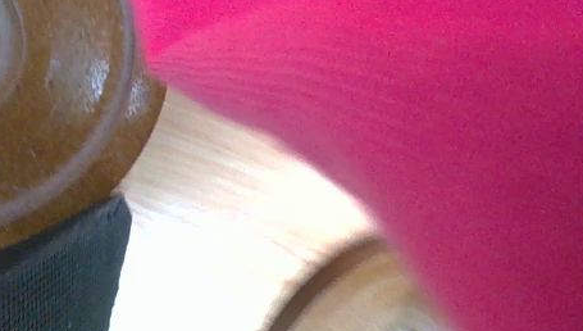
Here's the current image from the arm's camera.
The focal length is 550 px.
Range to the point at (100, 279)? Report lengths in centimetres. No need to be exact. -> Approximately 13 centimetres.
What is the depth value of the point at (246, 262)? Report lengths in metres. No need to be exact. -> Roughly 0.18 metres.
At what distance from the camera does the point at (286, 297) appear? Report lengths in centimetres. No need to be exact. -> I'd estimate 19 centimetres.
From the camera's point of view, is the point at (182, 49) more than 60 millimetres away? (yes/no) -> yes
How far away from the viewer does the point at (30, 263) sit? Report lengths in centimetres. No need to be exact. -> Looks like 10 centimetres.
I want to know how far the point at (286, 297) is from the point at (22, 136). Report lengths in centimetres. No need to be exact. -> 10 centimetres or so.
